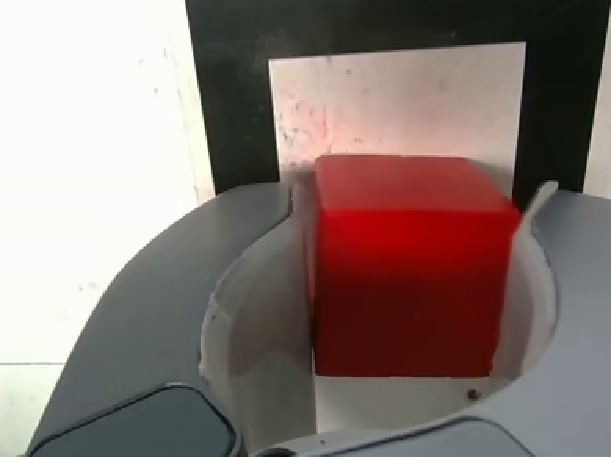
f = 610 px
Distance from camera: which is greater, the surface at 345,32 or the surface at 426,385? The surface at 426,385 is further away.
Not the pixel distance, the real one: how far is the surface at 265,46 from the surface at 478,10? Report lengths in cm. It's about 5.0 cm.
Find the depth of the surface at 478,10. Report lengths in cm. It's 14.3 cm away.
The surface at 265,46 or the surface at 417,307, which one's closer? That's the surface at 417,307.
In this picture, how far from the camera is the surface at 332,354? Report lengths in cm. 12.2 cm from the camera.
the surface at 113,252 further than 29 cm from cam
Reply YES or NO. NO
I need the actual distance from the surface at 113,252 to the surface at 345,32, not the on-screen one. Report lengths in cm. It's about 9.0 cm.
